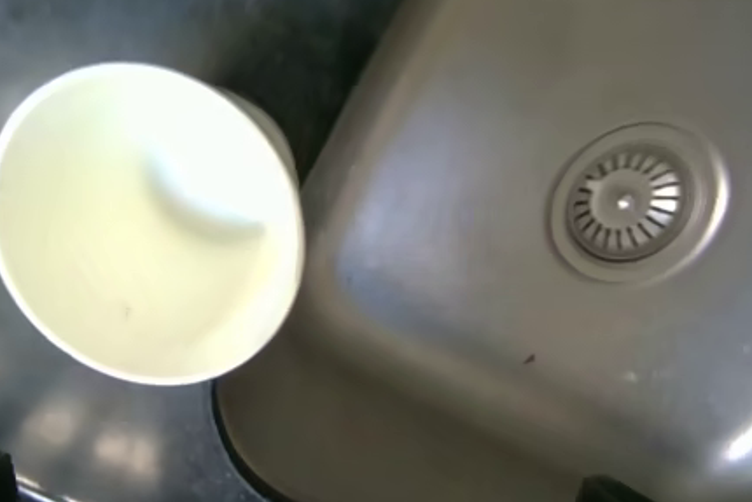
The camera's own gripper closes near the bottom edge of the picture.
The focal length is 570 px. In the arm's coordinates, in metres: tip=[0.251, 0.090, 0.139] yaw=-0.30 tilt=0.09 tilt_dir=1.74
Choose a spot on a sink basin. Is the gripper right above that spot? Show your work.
Sink basin: at (572, 317)
Where the gripper would land: (314, 247)
Gap right in the picture ≈ 0.133 m
Gap up in the picture ≈ -0.054 m
Picture right, in the arm's axes = (cos(yaw), sin(yaw)) = (cos(-0.30), sin(-0.30)) = (0.955, -0.296)
Picture up, in the arm's axes = (-sin(yaw), cos(yaw)) = (0.296, 0.955)
Move = gap right * picture right + gap up * picture up = 0.133 * (0.955, -0.296) + (-0.054) * (0.296, 0.955) = (0.111, -0.091) m
Target = tip + move = (0.251, 0.090) + (0.111, -0.091) = (0.362, -0.001) m
Distance to move = sqrt(0.111^2 + (-0.091)^2) = 0.144 m
Lined up (within 0.02 m)? 0.144 >= 0.02, so no
